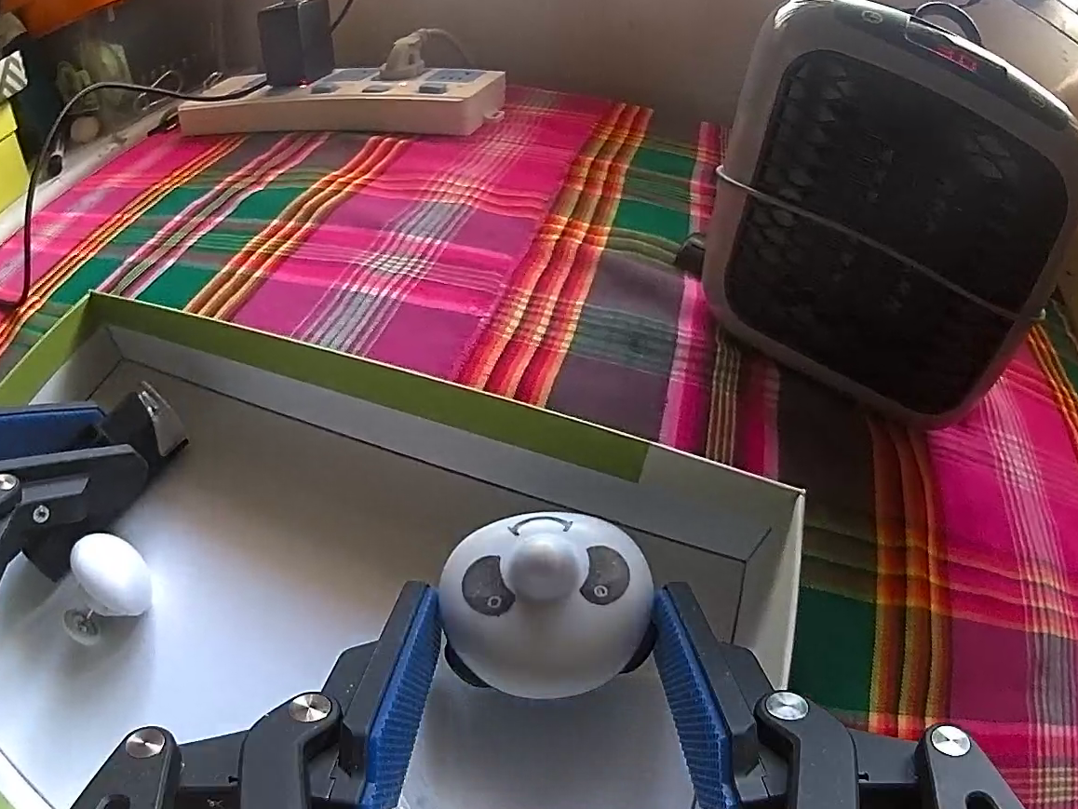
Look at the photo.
1. For a robot that picked up the box seen at (324, 481), which way would it carry it to reach the panda ball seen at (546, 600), left or right in the frame?
right
2. Does the panda ball measure narrower than 8 centimetres?
Yes.
